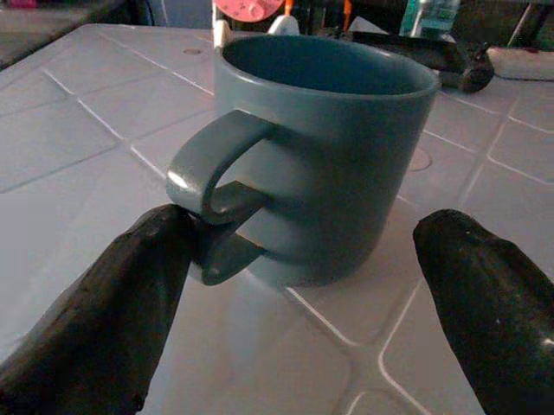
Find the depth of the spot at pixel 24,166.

203 millimeters

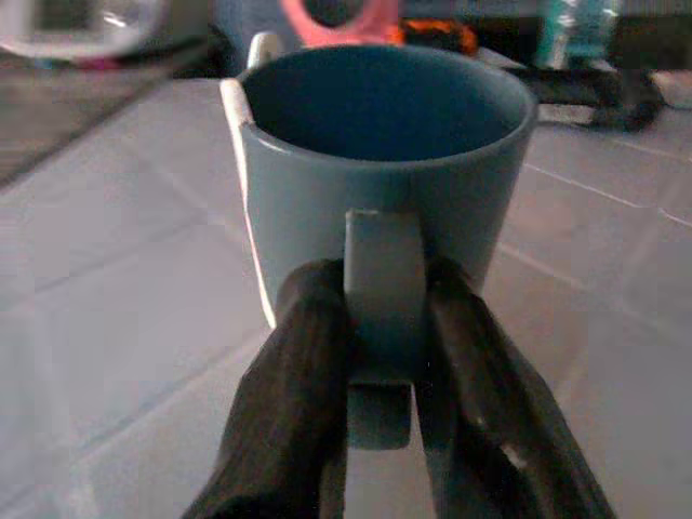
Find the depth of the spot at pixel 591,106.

334 millimeters

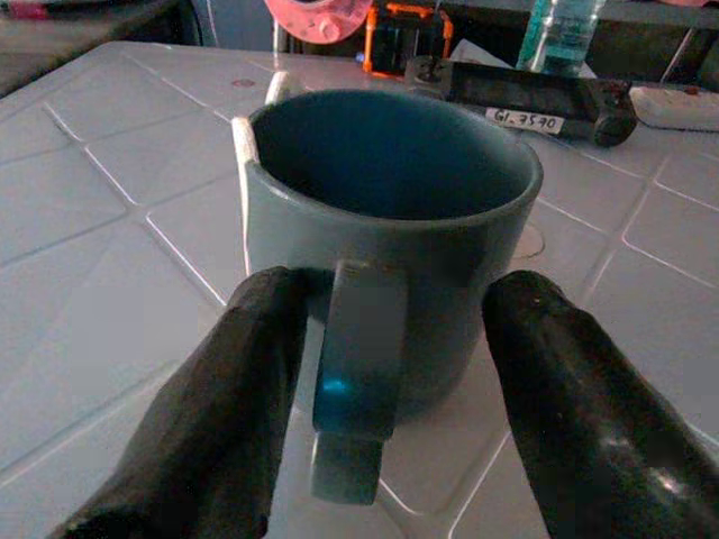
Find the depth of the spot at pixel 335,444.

76 millimeters

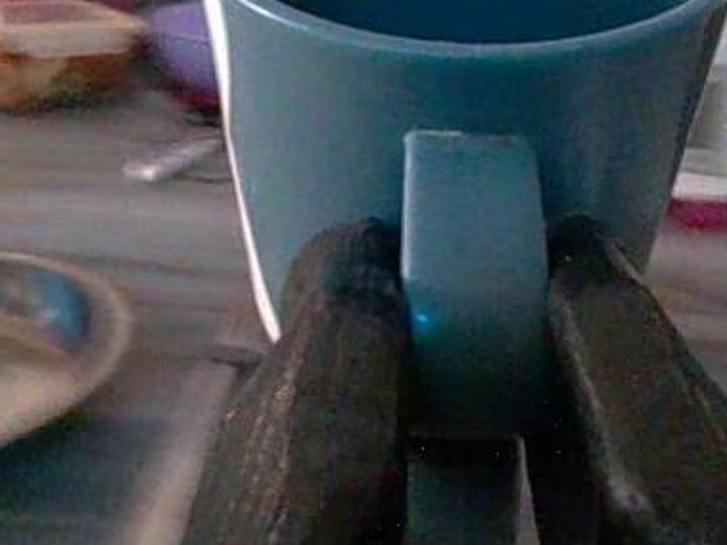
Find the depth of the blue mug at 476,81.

79 millimeters

